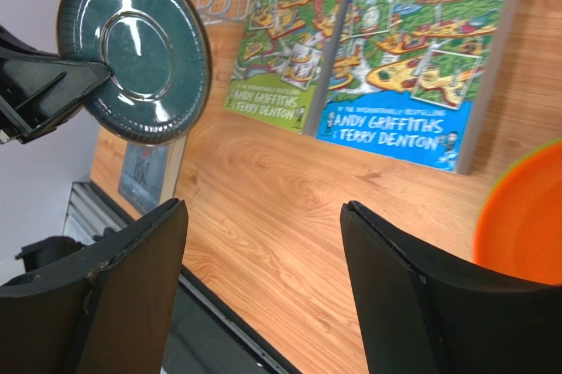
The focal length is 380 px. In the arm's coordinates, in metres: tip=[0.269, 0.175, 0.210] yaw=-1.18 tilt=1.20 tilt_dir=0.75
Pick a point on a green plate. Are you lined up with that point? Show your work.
Green plate: pixel (130, 26)
Going straight down, the gripper lands at: (435, 217)
Gap right in the picture ≈ -0.149 m
Gap up in the picture ≈ 0.144 m
Picture right, in the arm's axes = (cos(yaw), sin(yaw)) = (cos(-1.18), sin(-1.18)) = (0.381, -0.925)
Picture up, in the arm's axes = (-sin(yaw), cos(yaw)) = (0.925, 0.381)
Move = gap right · picture right + gap up · picture up = -0.149 · (0.381, -0.925) + 0.144 · (0.925, 0.381) = (0.076, 0.193) m
Target = tip + move = (0.269, 0.175) + (0.076, 0.193) = (0.345, 0.368) m
Distance to move = √(0.076² + 0.193²) = 0.207 m
Lined up (within 0.02 m)? 0.207 ≥ 0.02, so no
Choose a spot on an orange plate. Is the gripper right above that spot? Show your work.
Orange plate: pixel (560, 222)
Going straight down, the gripper lands at: (435, 217)
Gap right in the picture ≈ 0.078 m
Gap up in the picture ≈ -0.005 m
Picture right, in the arm's axes = (cos(yaw), sin(yaw)) = (cos(-1.18), sin(-1.18)) = (0.381, -0.925)
Picture up, in the arm's axes = (-sin(yaw), cos(yaw)) = (0.925, 0.381)
Move = gap right · picture right + gap up · picture up = 0.078 · (0.381, -0.925) + (-0.005) · (0.925, 0.381) = (0.025, -0.074) m
Target = tip + move = (0.269, 0.175) + (0.025, -0.074) = (0.294, 0.101) m
Distance to move = √(0.025² + (-0.074)²) = 0.078 m
Lined up (within 0.02 m)? 0.078 ≥ 0.02, so no
